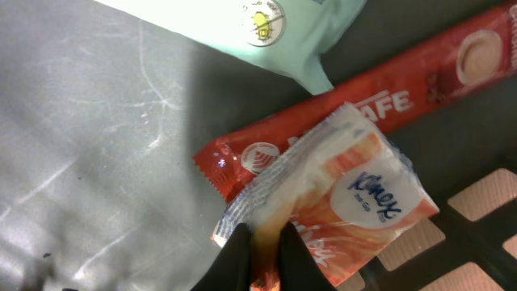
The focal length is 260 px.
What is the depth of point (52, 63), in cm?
8.5
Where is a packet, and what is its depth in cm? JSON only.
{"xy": [342, 179], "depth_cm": 8.2}
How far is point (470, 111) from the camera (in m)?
0.11
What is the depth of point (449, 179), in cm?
11.6
